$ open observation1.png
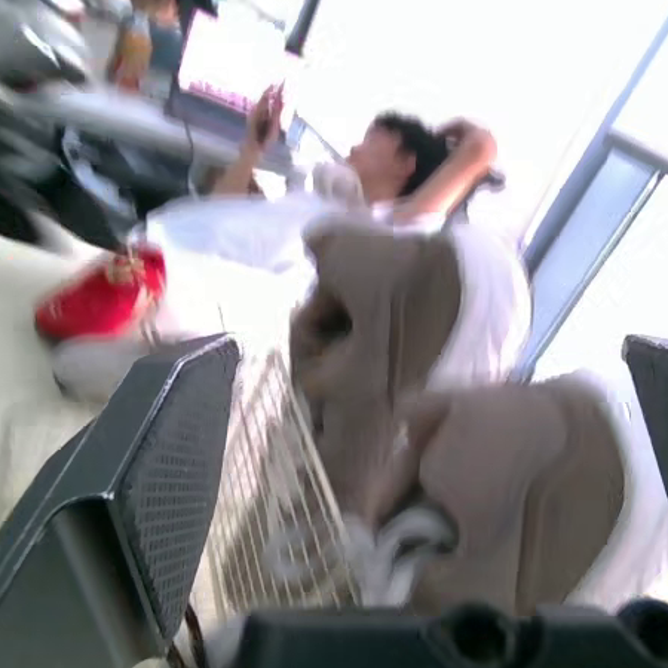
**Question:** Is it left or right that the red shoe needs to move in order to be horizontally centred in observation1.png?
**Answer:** right

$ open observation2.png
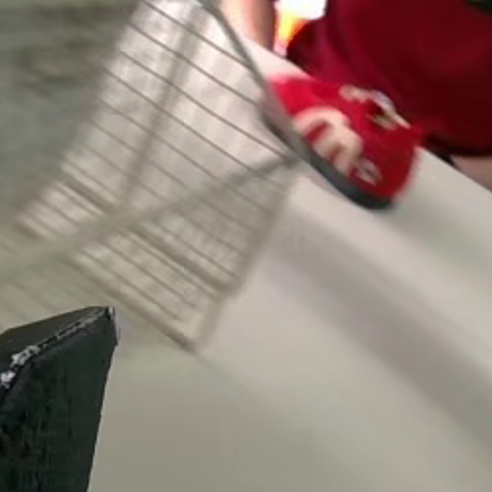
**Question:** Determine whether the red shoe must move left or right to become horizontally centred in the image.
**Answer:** left

